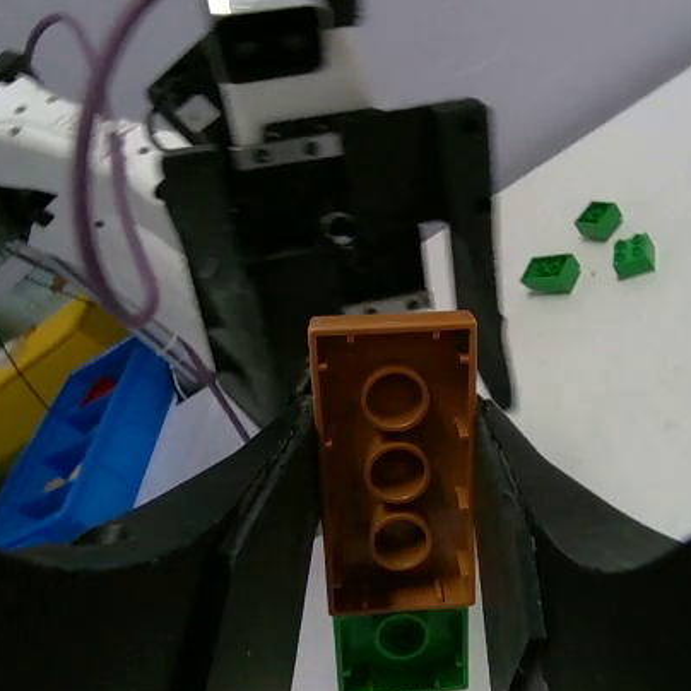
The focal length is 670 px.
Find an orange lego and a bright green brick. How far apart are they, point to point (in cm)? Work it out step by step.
Orange lego: at (395, 375), depth: about 13.1 cm
Bright green brick: at (601, 218), depth: about 64.3 cm
Difference across the image: about 21.2 cm
Depth difference = 64.3 - 13.1 = 51.2 cm
Total distance = sqrt(difference across the image^2 + depth difference^2) = sqrt(21.2^2 + 51.2^2) = 55.4 cm
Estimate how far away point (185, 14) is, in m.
0.696
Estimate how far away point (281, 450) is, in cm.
10.8
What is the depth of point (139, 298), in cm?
55.6
